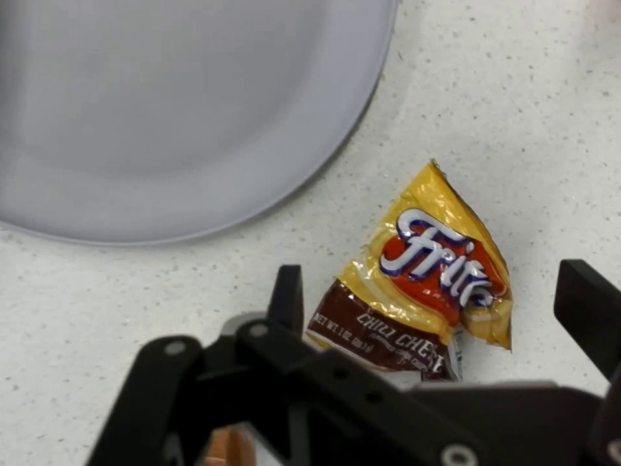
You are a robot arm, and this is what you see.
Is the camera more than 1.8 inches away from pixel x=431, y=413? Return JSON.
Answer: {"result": true}
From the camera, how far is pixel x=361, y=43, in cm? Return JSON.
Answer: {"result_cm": 23.9}
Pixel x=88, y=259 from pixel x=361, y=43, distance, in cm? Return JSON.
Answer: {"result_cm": 18.5}
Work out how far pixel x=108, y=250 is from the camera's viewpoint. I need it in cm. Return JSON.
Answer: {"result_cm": 26.5}
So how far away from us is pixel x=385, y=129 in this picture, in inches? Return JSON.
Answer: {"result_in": 10.5}
